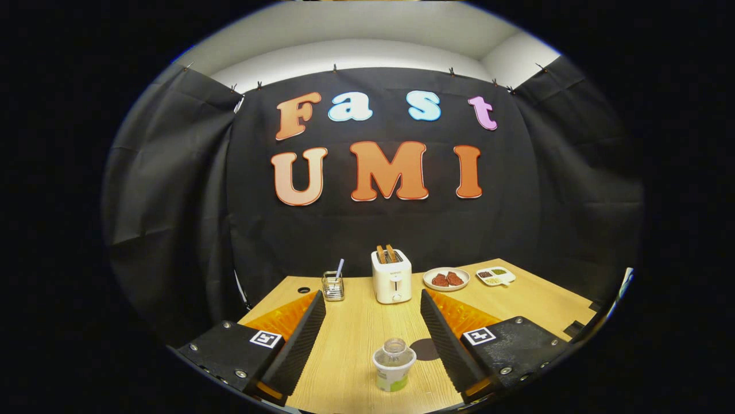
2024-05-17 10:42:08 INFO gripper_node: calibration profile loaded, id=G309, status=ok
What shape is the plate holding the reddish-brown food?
The plate is round.
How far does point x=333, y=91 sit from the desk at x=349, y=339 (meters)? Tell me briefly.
I'd say 1.229 m.
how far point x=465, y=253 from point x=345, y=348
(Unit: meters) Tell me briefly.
Around 0.735 m.
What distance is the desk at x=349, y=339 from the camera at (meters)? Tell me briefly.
Roughly 0.388 m from the viewpoint.
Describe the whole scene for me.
A two-fingered gripper with black and orange jaws reaches over a light wooden table set with a few kitchen items and food. Black cloth hangs behind the table, with large colourful letters on it. The view is through a round fisheye lens with dark edges.
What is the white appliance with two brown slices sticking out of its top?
A toaster
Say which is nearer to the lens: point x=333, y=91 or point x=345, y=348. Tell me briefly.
The nearer one is point x=345, y=348.
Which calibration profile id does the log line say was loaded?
The log line says profile id G309 was loaded.
